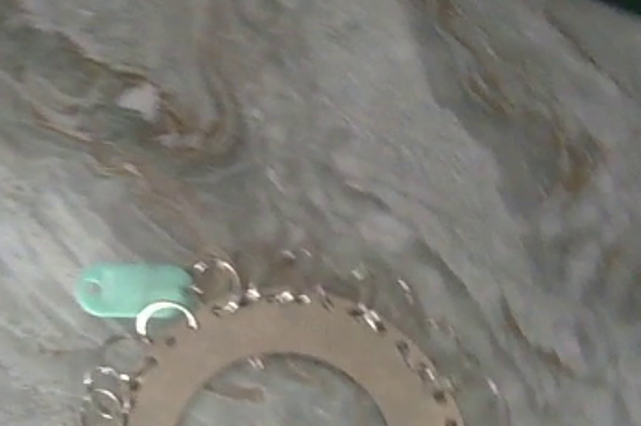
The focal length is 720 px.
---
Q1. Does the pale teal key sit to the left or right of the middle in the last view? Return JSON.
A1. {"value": "left"}

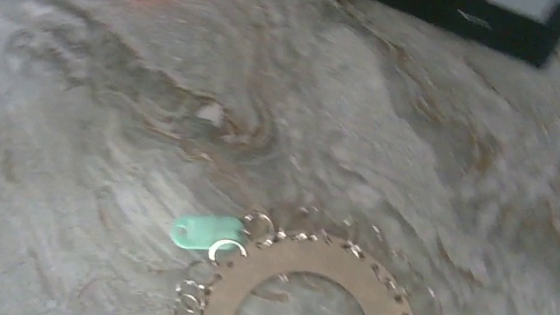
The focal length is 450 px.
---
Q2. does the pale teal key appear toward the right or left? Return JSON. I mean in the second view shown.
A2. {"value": "left"}

